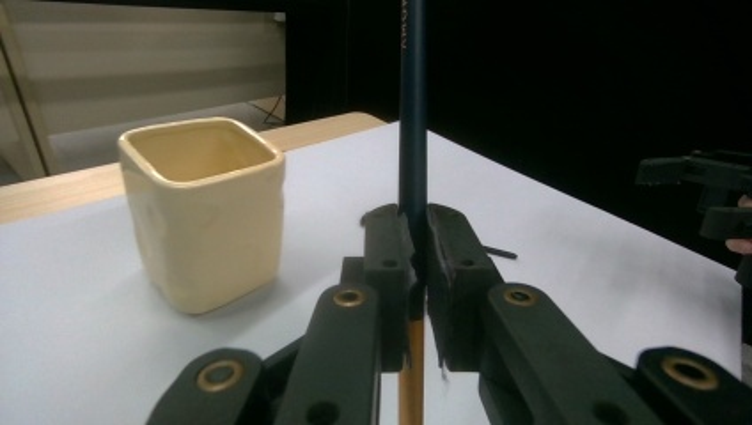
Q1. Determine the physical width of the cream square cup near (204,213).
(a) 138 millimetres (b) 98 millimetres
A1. (b)

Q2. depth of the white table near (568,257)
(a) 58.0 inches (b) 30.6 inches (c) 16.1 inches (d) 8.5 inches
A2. (c)

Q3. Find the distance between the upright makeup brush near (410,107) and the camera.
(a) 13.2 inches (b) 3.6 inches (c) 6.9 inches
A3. (b)

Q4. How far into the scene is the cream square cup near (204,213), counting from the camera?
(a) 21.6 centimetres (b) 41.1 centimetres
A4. (a)

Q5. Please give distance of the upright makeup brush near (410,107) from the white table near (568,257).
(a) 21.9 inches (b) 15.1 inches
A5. (b)

